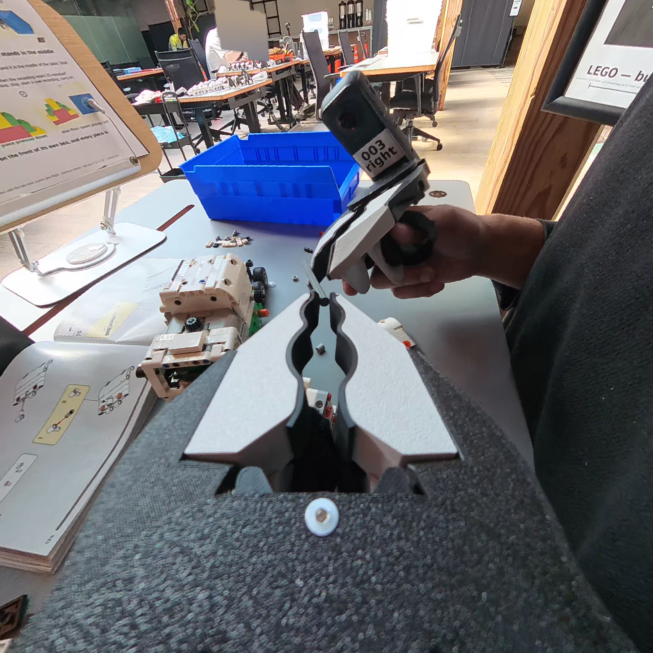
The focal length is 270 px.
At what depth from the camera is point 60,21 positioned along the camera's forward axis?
0.384 m

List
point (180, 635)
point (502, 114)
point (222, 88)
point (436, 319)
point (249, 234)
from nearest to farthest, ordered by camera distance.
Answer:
point (180, 635) → point (436, 319) → point (249, 234) → point (502, 114) → point (222, 88)

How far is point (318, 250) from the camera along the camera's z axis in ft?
0.674

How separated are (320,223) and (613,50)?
51.2cm

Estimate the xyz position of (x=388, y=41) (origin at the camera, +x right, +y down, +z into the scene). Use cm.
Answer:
(66.0, -303.1, 291.2)

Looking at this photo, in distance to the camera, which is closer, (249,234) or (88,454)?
(88,454)

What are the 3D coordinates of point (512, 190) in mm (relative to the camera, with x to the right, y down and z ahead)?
(475, -348, 700)

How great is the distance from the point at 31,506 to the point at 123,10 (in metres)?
8.284

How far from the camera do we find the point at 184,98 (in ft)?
8.384

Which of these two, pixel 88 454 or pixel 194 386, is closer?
pixel 194 386

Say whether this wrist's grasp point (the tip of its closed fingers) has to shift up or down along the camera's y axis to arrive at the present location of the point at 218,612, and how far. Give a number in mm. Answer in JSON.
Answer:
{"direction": "down", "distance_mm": 56}

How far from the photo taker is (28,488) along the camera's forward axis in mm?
224

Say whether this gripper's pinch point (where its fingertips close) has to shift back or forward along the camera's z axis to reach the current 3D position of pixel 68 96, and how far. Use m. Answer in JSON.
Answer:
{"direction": "forward", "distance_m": 0.226}

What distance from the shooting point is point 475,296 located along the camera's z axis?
1.128 feet

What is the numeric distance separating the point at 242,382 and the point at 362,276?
0.585 ft

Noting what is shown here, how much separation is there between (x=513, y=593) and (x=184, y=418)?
74 millimetres

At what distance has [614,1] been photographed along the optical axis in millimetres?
397

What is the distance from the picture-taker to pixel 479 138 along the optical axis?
10.558ft

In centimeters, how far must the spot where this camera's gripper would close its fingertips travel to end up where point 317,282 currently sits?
3.2

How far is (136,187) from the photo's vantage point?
2.918 meters

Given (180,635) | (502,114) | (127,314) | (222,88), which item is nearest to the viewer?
(180,635)

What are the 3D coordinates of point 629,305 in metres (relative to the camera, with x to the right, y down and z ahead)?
(0.172, -0.012, 0.155)

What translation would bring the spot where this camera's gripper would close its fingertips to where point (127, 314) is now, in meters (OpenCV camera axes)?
(-0.262, -0.001, 0.208)

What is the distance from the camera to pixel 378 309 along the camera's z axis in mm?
342

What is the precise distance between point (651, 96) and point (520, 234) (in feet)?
0.390

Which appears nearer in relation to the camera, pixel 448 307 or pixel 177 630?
pixel 177 630

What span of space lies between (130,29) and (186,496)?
8.140 meters
